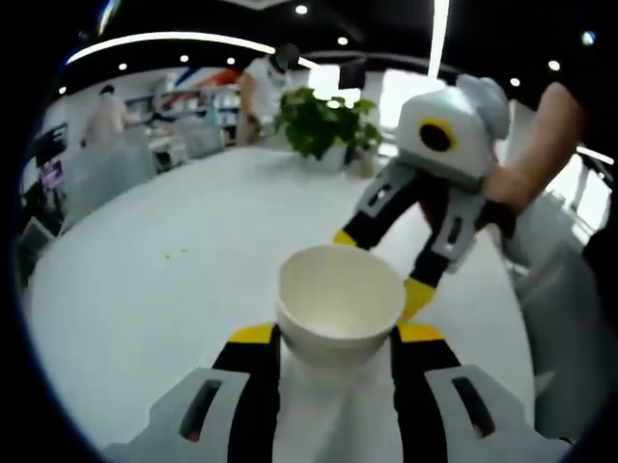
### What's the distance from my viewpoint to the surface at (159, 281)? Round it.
22 centimeters.

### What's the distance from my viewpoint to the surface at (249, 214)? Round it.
41 centimeters.

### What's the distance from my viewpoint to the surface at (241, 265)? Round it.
28 centimeters.

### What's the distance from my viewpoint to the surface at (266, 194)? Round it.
50 centimeters.

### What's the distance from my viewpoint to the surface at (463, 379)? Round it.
5 centimeters.

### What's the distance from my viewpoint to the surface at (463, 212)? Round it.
13 centimeters.

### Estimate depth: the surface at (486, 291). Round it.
28 centimeters.

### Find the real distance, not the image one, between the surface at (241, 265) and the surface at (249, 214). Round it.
16 centimeters.

